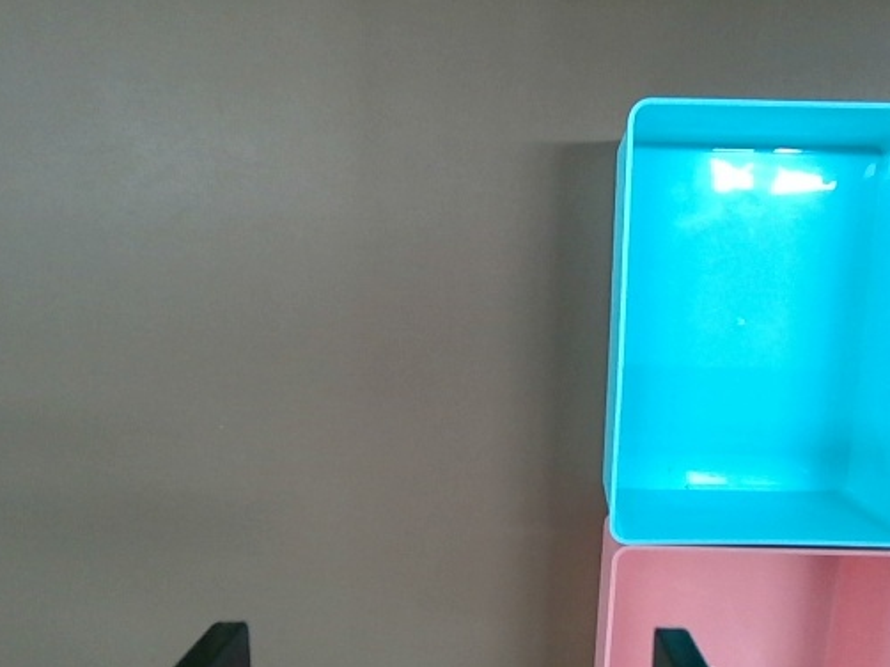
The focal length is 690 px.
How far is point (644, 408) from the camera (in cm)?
60.0
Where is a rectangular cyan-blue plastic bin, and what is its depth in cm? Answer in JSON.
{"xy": [791, 231], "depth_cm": 57.4}
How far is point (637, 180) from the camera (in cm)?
56.8
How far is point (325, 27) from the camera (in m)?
0.547
